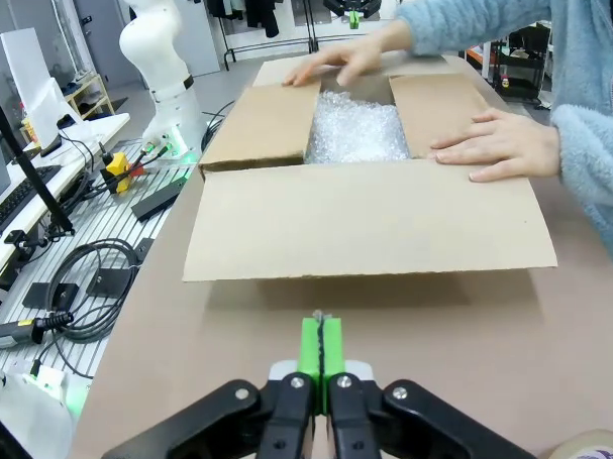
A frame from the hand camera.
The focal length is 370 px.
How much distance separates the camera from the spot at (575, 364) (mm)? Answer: 257
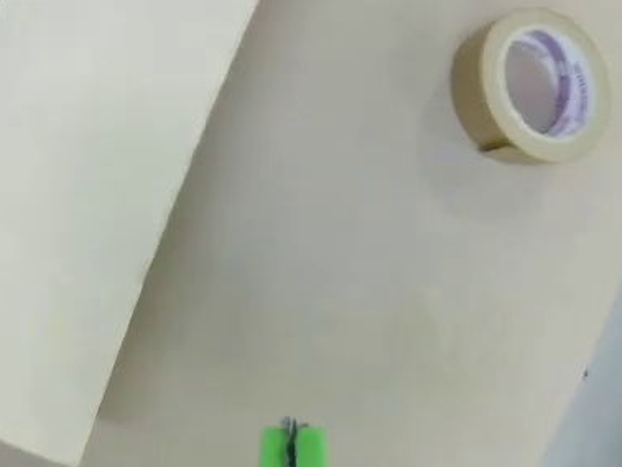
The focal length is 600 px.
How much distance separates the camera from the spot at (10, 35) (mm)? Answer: 257
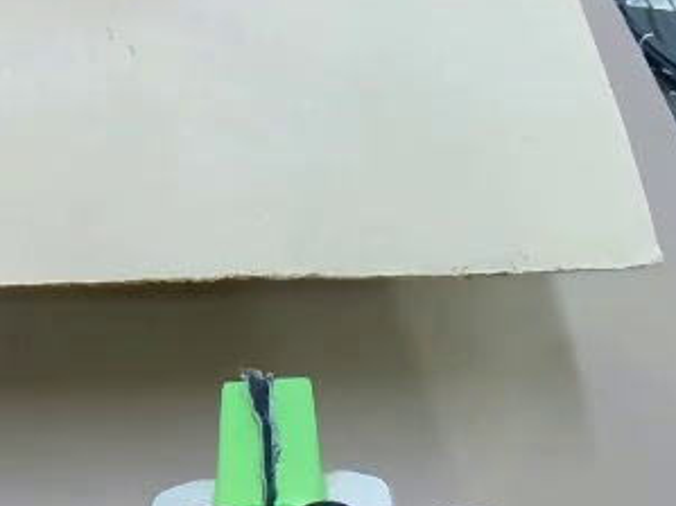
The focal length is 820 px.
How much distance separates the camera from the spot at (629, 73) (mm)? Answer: 419
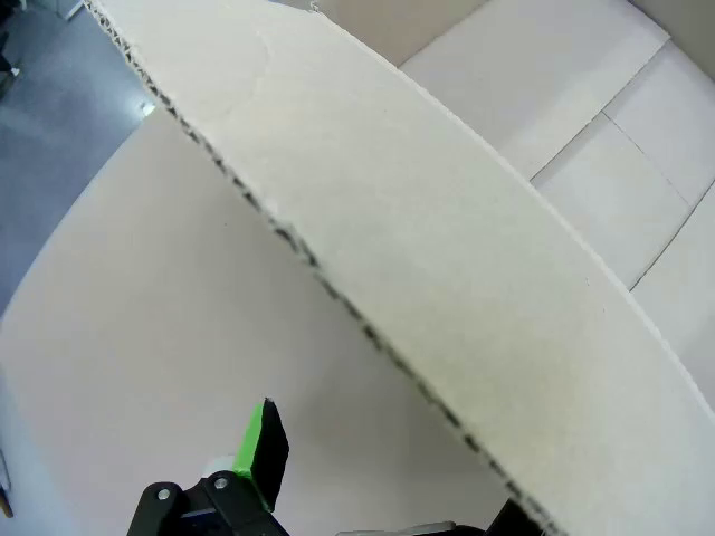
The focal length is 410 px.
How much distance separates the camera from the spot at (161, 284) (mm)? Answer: 284
